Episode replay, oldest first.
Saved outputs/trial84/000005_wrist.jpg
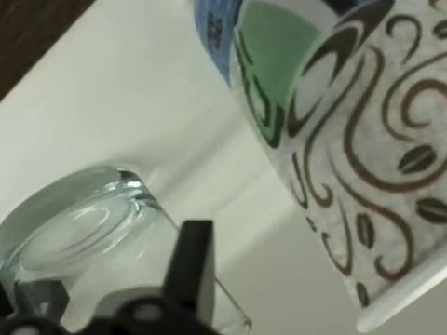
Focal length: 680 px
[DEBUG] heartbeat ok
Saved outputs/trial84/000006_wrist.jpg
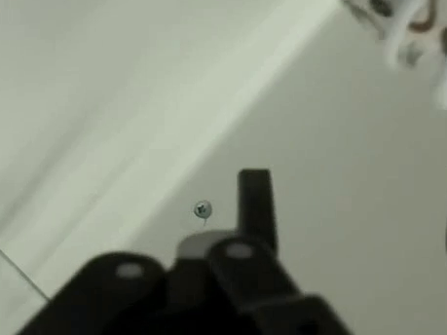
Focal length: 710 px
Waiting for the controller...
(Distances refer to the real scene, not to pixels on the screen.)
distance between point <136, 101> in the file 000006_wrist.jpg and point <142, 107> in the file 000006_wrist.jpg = 1.0 cm.
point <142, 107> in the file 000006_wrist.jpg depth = 40.4 cm.
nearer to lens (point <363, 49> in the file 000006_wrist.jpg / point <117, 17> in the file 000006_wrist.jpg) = Point <117, 17> in the file 000006_wrist.jpg.
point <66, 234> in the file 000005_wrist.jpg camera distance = 28.8 cm.
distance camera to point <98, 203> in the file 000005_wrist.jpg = 28.1 cm.
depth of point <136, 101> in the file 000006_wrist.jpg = 39.4 cm.
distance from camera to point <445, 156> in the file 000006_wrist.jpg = 47.0 cm.
